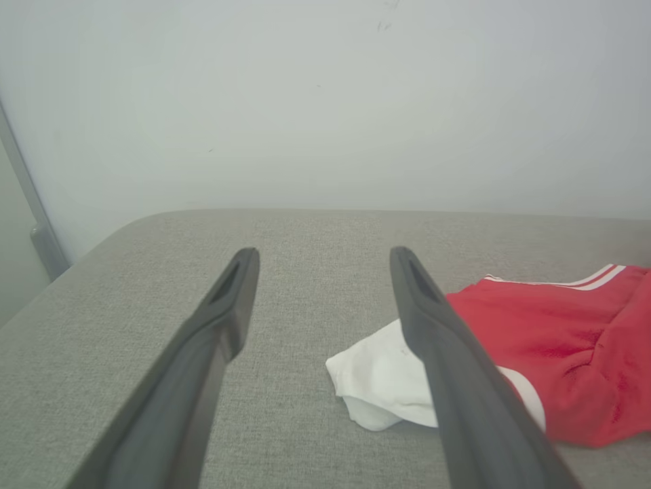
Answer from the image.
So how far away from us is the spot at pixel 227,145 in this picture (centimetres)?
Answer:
approx. 62.8 centimetres
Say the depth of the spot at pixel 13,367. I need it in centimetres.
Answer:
approx. 26.8 centimetres
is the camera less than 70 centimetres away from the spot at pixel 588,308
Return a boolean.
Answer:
true
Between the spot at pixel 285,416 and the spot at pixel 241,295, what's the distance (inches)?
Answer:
approx. 6.7 inches
